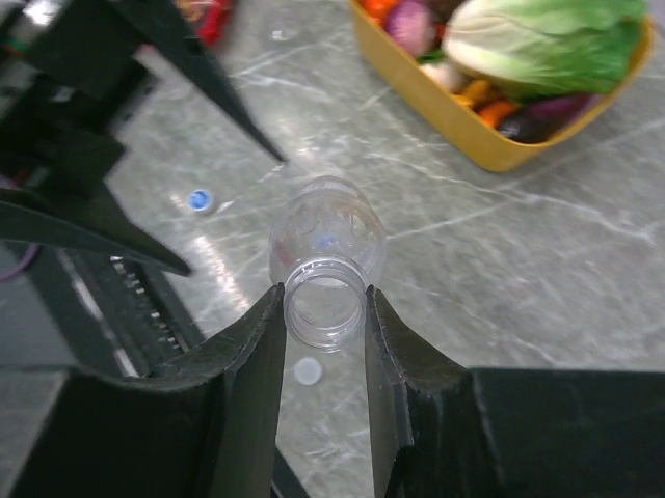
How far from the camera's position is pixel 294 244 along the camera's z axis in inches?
7.20

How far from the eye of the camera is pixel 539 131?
0.423m

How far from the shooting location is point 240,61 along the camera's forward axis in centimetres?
57.0

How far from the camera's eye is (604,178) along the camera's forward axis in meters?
0.505

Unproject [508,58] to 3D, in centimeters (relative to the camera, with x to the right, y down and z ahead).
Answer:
(16.7, -18.6, 40.1)

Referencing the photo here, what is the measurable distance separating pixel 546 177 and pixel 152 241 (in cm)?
46.5

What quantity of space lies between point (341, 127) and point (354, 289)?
42.8cm

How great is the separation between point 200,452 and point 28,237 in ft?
0.606

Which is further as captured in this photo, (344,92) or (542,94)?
(344,92)

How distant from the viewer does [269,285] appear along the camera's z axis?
20.30 inches

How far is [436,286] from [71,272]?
0.476 meters

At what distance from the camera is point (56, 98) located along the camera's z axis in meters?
0.187

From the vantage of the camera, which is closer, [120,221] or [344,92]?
[120,221]

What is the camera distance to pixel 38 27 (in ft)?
0.496

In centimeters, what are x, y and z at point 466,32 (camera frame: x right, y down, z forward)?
(12.9, -21.9, 41.4)

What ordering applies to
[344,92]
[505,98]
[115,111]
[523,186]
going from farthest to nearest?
[344,92] > [523,186] > [505,98] > [115,111]

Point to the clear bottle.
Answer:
(327, 233)

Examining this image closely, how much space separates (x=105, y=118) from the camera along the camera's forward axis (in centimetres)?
21.7
